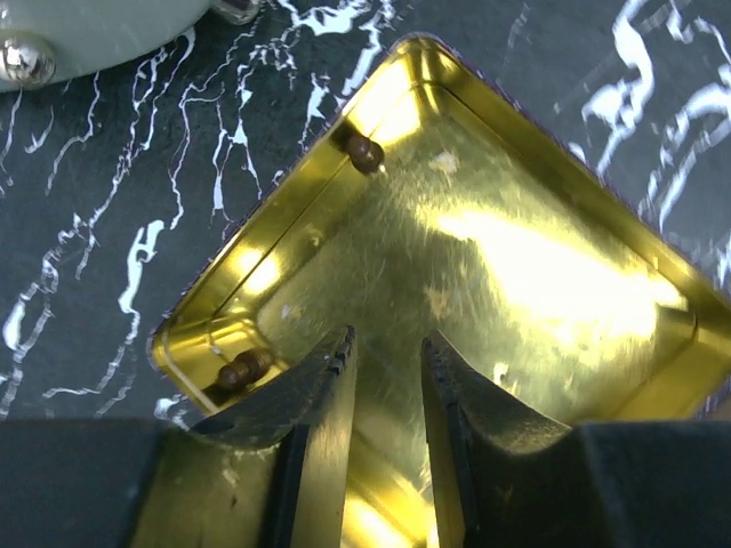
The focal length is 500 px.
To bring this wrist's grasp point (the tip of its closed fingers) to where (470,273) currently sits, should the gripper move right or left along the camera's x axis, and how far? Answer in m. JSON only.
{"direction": "right", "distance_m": 0.042}

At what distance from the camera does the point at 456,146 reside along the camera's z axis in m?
0.224

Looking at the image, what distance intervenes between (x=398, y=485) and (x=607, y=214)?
0.510 ft

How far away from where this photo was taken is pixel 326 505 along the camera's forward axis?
91 mm

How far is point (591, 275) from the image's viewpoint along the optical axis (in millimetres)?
213

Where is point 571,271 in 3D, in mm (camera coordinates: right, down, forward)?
(92, -1, 215)

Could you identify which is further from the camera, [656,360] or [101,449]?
[656,360]

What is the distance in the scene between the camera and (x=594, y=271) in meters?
0.213

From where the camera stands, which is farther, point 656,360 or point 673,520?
point 656,360

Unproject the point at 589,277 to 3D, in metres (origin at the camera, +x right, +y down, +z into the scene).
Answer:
(0.100, 0.002, 0.214)

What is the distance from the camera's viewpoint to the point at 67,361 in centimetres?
27.4

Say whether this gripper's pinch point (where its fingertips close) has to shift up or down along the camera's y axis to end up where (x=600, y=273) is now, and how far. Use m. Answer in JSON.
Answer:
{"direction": "up", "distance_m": 0.019}

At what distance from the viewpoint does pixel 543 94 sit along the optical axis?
221mm

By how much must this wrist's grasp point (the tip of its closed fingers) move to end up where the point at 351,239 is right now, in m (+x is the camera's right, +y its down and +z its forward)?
(-0.013, -0.036, 0.086)

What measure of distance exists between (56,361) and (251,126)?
0.166 metres

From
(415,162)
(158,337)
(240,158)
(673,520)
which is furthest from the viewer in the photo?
(240,158)

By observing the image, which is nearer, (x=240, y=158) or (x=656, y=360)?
(x=656, y=360)

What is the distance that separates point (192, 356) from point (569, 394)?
0.546ft

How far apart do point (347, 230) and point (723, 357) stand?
0.160 m

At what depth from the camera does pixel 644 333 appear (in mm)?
209

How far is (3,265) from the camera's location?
28.0 centimetres

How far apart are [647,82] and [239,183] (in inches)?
7.73

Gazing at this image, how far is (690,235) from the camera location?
21.0 cm

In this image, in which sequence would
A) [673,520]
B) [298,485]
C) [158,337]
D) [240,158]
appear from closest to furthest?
1. [673,520]
2. [298,485]
3. [158,337]
4. [240,158]

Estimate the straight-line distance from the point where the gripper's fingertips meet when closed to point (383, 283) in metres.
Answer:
0.085

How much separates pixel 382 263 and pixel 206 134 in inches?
4.40

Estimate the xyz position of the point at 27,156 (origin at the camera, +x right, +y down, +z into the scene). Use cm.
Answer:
(-18.1, -6.3, 27.5)
